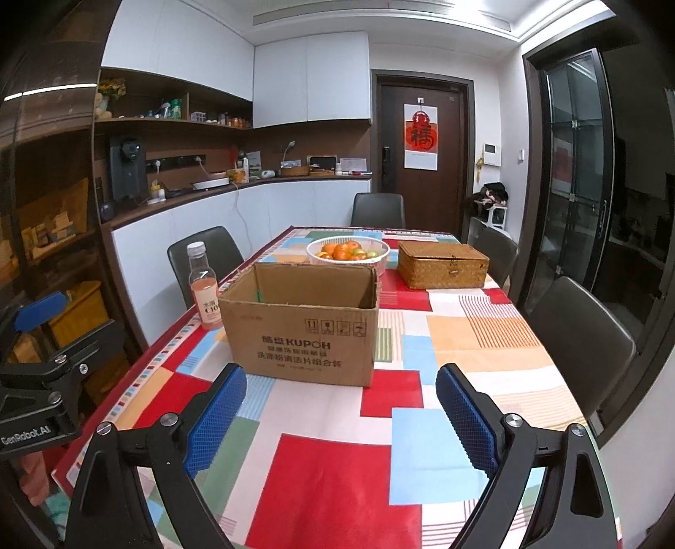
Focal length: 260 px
is the camera less than 3.4 meters away from pixel x=284, y=205
Answer: Yep
Would you say pixel x=181, y=278 or pixel x=358, y=100 is farther from the camera?
Answer: Pixel x=358, y=100
What's the depth of pixel x=339, y=471 in this frame? Answer in meters.
Answer: Roughly 0.27 meters
How much more depth does pixel x=259, y=160 have than pixel x=530, y=131? Answer in meters.
Answer: Roughly 0.99 meters
Please tell me the depth of pixel x=449, y=424 as seen from the camera. Answer in meters.
Answer: Roughly 0.32 meters
